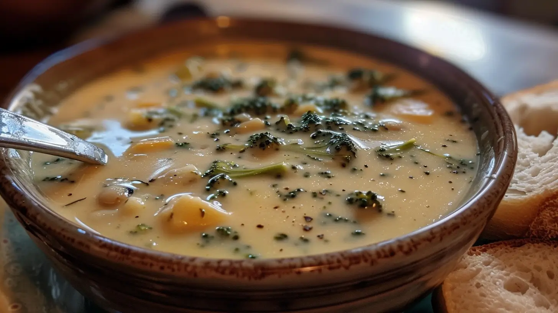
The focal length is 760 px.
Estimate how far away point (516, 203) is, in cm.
23.5
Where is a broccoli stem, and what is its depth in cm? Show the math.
Pixel: (259, 170)
Edges: (228, 173), (288, 167)
Apparent span = sqrt((288 - 228)^2 + (173 - 167)^2) = 60 px
True span ≈ 1.8 cm
Distance = focal length * true span / apparent span = 760 * 1.8 / 60 = 22.8 cm
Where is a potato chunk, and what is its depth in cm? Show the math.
Pixel: (191, 214)
Edges: (157, 215), (230, 213)
Apparent span = sqrt((230 - 157)^2 + (215 - 213)^2) = 73 px
True span ≈ 2.0 cm
Distance = focal length * true span / apparent span = 760 * 2.0 / 73 = 20.8 cm
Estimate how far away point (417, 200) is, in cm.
22.2
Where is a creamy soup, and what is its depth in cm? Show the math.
Pixel: (260, 154)
Edges: (32, 160), (474, 150)
Apparent span = sqrt((474 - 32)^2 + (160 - 150)^2) = 442 px
True span ≈ 14.2 cm
Distance = focal length * true span / apparent span = 760 * 14.2 / 442 = 24.4 cm
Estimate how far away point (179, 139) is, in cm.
25.5
